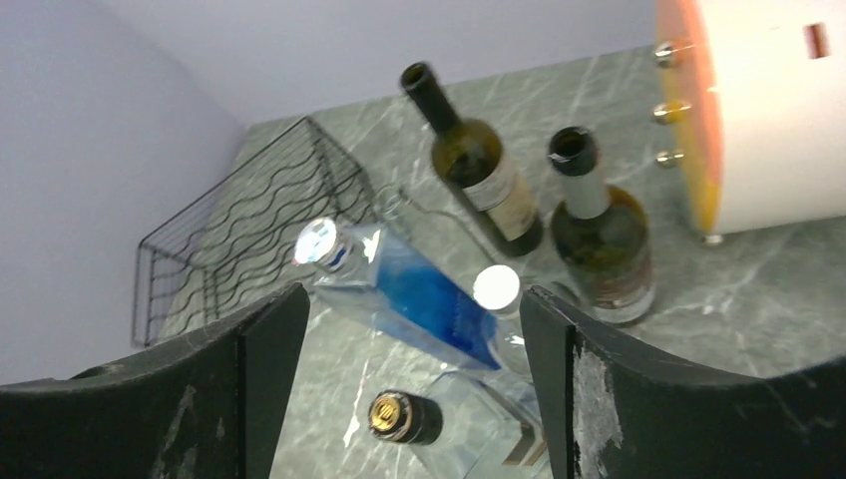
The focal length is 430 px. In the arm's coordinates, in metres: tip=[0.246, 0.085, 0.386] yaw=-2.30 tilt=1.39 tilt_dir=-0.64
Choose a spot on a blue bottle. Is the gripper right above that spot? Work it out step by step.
Blue bottle: at (380, 283)
Spot straight below the gripper: (586, 415)
Gap right in the image ≈ -0.090 m
Gap up in the image ≈ 0.063 m
Image right, in the arm's axes = (cos(yaw), sin(yaw)) = (cos(-2.30), sin(-2.30)) = (-0.666, -0.746)
Image up, in the arm's axes = (-sin(yaw), cos(yaw)) = (0.746, -0.666)
Move = gap right · image right + gap up · image up = -0.090 · (-0.666, -0.746) + 0.063 · (0.746, -0.666) = (0.107, 0.025) m
Goal = tip + move = (0.246, 0.085) + (0.107, 0.025) = (0.353, 0.110) m
Distance to move = √(0.107² + 0.025²) = 0.110 m
Lined up (within 0.02 m)? 0.110 ≥ 0.02, so no
